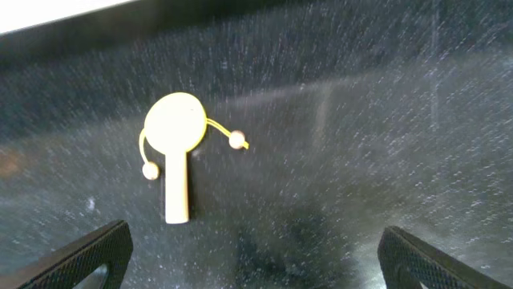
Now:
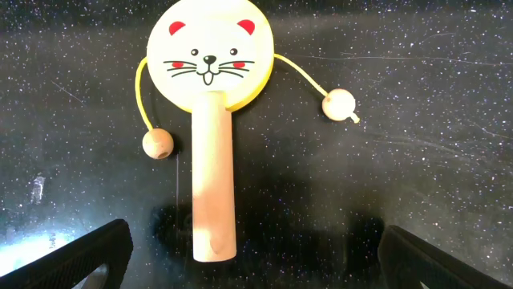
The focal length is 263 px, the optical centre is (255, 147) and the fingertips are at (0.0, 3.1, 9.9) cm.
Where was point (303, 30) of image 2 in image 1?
[221, 108]
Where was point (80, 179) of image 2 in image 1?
[113, 196]
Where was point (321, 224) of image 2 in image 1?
[235, 202]
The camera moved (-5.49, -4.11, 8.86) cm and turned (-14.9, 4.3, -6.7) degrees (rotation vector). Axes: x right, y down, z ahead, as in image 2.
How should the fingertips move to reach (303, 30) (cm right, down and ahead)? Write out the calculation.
In image 1: (221, 108)
Lens distortion: small
Without the rotation = (221, 108) rotated by (14.9, -4.3, 6.7) degrees = (207, 27)
Disparity in x = 207 - 303 = -96 px
Pixels from centre = 207 - 255 = -48 px
Depth = (focal length · move right - pixels from centre · move ahead) / disparity = (263 · (-5.49) - (-48) · 8.86) / (-96) = (-1443.87 - (-425.28)) / (-96) = -1018.59 / (-96) = 10.6 cm
Right of the camera = (x - centre x) · depth / focal length = (303 - 255) · 10.6 / 263 = 1.9 cm
Down from the camera = (y - centre y) · depth / focal length = (30 - 147) · 10.6 / 263 = -4.7 cm
From the fingertips = (right, down, depth) - fingertips = (1.9, -4.7, 10.6) - (0.0, 3.1, 9.9) = (1.9, -7.8, 0.7) cm
Between the fingers? no
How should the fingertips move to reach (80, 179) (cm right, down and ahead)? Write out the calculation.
In image 1: (113, 196)
Lens distortion: small
Without the rotation = (113, 196) rotated by (14.9, -4.3, 6.7) degrees = (86, 109)
Disparity in y = 109 - 179 = -70 px
Pixels from centre = 109 - 147 = -38 px
Depth = (focal length · move down - pixels from centre · move ahead) / disparity = (263 · (-4.11) - (-38) · 8.86) / (-70) = (-1080.93 - (-336.68)) / (-70) = -744.25 / (-70) = 10.6 cm
Right of the camera = (x - centre x) · depth / focal length = (80 - 255) · 10.6 / 263 = -7.1 cm
Down from the camera = (y - centre y) · depth / focal length = (179 - 147) · 10.6 / 263 = 1.3 cm
From the fingertips = (right, down, depth) - fingertips = (-7.1, 1.3, 10.6) - (0.0, 3.1, 9.9) = (-7.1, -1.8, 0.7) cm
Between the fingers? no
